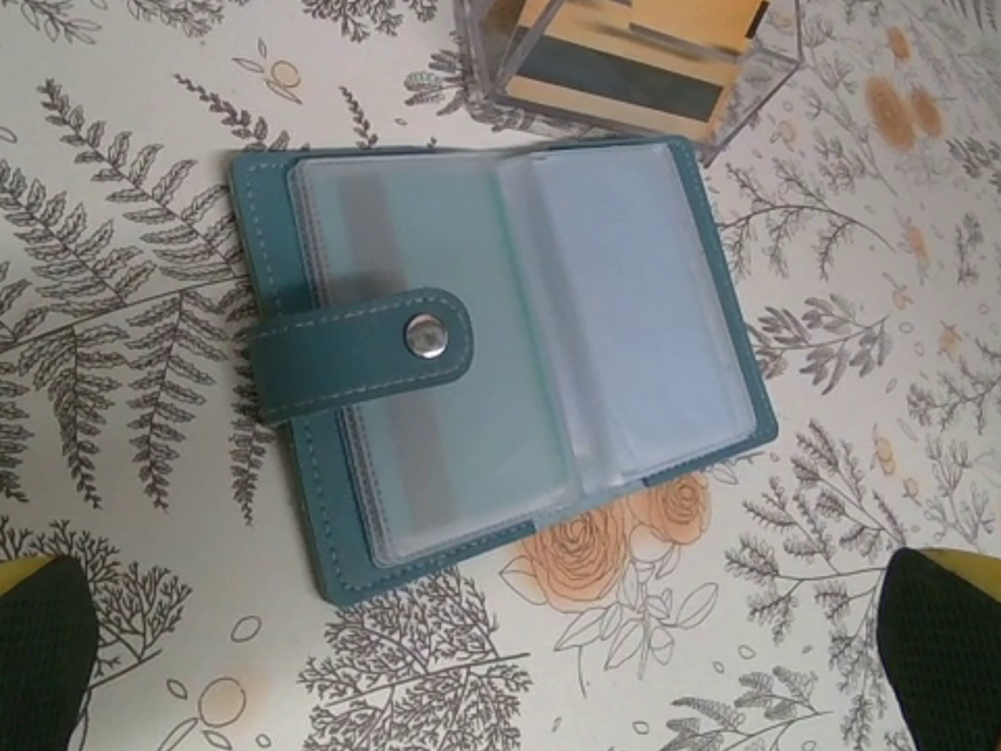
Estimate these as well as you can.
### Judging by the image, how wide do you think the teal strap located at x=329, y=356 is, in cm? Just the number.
2.0

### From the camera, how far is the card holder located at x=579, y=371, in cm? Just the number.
21.8

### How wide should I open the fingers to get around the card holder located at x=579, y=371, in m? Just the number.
0.098

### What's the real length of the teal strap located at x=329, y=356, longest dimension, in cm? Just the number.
4.7

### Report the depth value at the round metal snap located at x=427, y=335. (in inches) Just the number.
6.9

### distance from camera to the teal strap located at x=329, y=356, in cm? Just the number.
16.9

